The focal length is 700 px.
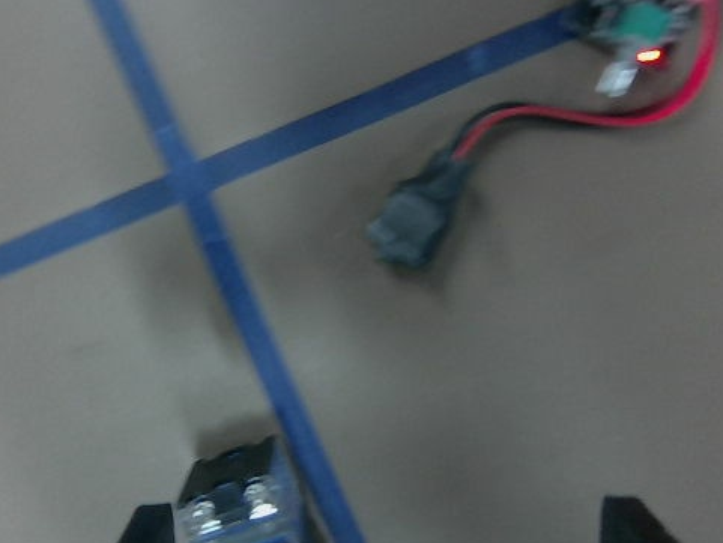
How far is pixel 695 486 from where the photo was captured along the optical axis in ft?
0.794

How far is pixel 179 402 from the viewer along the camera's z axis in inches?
8.95

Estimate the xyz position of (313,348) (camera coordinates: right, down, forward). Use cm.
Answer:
(-1.6, 2.5, 22.8)

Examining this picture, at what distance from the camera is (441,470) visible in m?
0.235

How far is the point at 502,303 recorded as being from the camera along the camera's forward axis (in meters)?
0.230

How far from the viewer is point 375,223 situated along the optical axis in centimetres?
21.0

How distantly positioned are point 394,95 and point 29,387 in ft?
0.496

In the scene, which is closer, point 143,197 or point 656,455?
point 143,197

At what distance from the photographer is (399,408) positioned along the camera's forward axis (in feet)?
0.761

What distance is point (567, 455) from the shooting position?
0.237 m

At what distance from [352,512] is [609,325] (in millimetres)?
105

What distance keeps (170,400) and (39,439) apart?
4.5cm

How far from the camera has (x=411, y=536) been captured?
0.238m

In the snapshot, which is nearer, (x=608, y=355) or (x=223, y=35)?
(x=223, y=35)

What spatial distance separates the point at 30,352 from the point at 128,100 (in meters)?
0.088

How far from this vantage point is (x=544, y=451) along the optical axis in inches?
9.33

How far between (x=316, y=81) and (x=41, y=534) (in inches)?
6.90

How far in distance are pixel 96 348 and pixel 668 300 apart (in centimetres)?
18.7

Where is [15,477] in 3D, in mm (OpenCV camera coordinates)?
(-115, 69, 227)

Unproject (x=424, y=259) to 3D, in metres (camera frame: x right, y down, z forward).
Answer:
(0.019, -0.004, 0.210)
